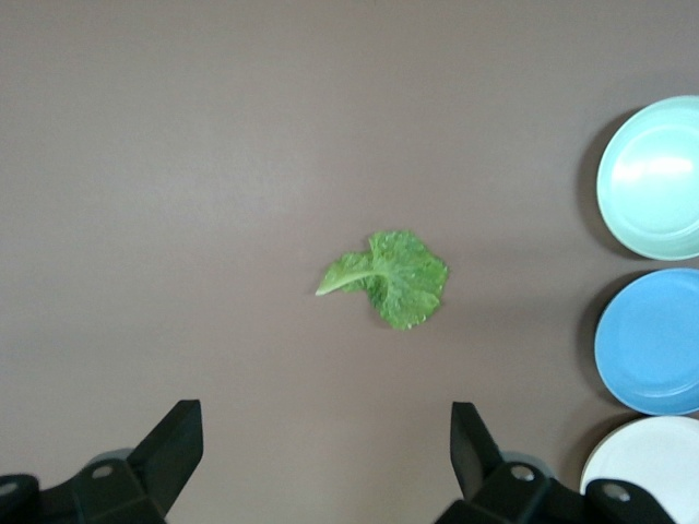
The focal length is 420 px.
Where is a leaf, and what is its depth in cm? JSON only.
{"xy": [401, 277], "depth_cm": 55.5}
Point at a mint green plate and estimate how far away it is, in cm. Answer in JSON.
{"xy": [649, 166], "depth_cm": 53.4}
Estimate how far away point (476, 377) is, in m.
0.590
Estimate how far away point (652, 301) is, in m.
0.558
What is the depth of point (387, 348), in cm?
58.9
